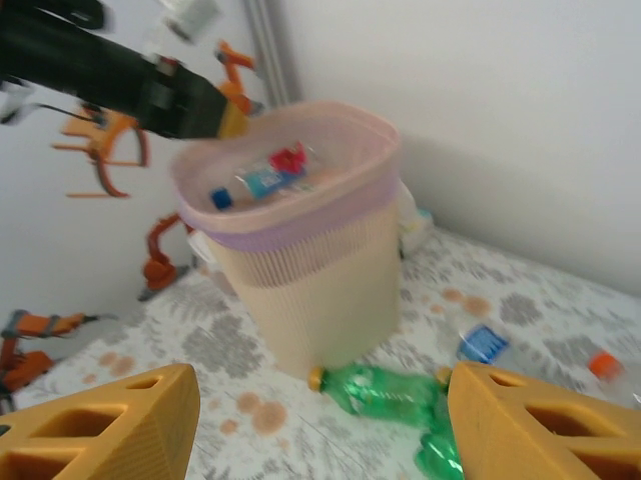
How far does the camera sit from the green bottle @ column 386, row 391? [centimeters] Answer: 46.0 centimeters.
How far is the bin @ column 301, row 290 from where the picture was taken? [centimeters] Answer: 43.5 centimeters.
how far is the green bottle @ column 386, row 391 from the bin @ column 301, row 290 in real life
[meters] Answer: 0.158 meters.
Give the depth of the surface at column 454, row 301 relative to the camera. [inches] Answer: 24.1 inches.
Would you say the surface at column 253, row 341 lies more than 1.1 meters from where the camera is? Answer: No.
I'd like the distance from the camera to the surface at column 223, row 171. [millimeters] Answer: 547 millimeters.
